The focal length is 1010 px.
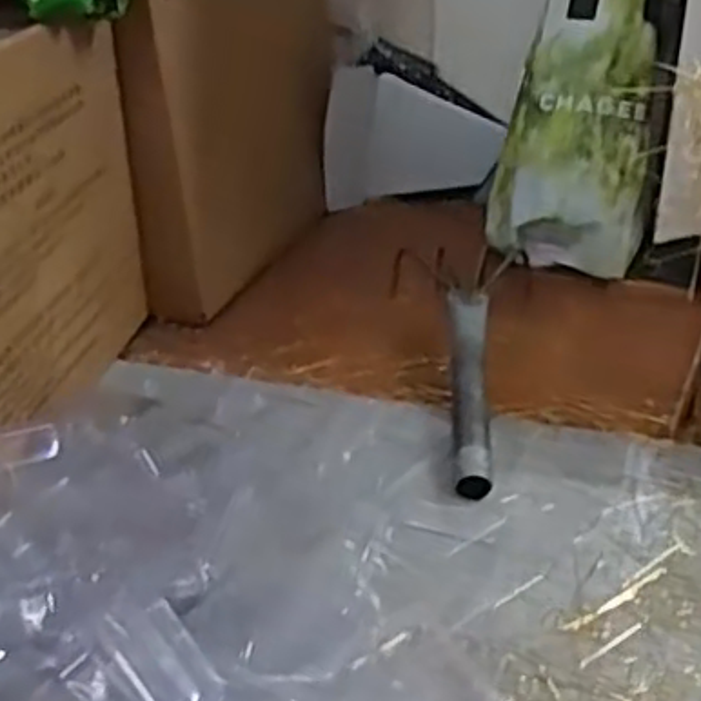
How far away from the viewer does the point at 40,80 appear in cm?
67.1

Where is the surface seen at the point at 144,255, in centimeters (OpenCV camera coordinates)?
(-17.2, -7.9, 83.7)

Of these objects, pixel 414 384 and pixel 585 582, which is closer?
pixel 585 582

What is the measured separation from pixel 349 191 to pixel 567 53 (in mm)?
298

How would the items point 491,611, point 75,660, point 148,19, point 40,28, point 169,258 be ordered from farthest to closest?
point 169,258, point 148,19, point 40,28, point 491,611, point 75,660

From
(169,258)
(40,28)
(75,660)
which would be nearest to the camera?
(75,660)

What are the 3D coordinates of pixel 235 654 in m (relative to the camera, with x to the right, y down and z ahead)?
(-0.059, 0.156, 0.513)

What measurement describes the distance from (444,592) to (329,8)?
0.692 meters

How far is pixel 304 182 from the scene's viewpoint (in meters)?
1.034

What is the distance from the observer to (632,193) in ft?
2.959

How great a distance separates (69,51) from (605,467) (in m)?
0.467

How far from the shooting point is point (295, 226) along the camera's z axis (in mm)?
1030

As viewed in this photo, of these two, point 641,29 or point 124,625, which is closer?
point 124,625

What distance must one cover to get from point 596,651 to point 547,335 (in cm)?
36.2

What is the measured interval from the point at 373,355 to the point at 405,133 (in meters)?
0.334

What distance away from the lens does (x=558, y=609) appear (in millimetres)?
576

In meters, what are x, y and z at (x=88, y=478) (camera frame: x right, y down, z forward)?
(-0.153, 0.075, 0.581)

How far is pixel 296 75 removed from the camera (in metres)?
0.991

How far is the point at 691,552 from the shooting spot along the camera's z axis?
2.020 ft

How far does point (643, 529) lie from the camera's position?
634 mm

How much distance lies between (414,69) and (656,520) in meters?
0.579

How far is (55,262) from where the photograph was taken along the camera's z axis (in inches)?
27.97

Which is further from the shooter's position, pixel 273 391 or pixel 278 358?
pixel 278 358
